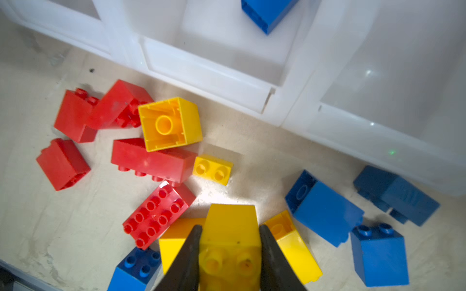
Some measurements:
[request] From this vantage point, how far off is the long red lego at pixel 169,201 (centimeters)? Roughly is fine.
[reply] 15 centimeters
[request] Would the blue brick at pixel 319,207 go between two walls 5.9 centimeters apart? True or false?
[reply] True
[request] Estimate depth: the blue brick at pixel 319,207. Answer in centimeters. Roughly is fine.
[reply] 12 centimeters
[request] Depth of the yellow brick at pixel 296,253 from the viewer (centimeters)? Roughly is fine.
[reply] 13 centimeters
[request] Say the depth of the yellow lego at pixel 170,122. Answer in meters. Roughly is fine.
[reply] 0.12 meters
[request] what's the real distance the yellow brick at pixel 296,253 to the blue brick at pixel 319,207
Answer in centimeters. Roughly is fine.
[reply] 4 centimeters
